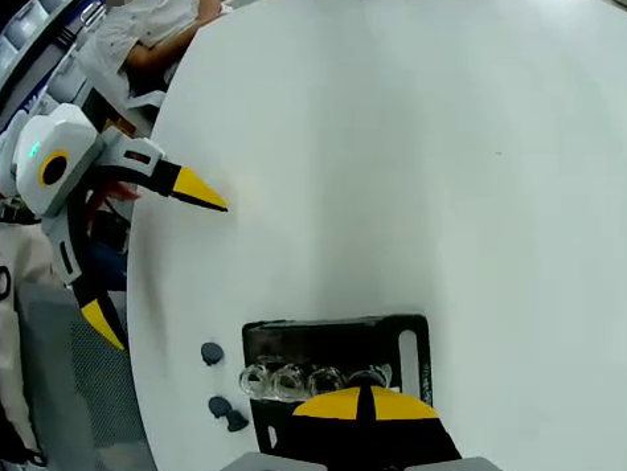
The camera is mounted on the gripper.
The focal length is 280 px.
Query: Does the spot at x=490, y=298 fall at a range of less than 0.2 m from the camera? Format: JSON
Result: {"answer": true}
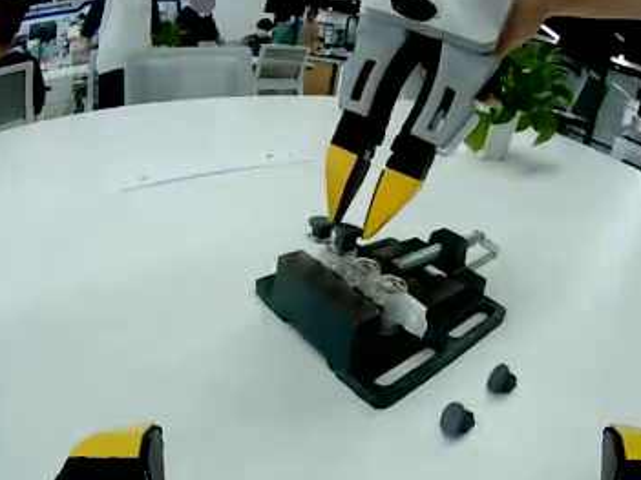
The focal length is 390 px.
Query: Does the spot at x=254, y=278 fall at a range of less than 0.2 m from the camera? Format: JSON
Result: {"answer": false}
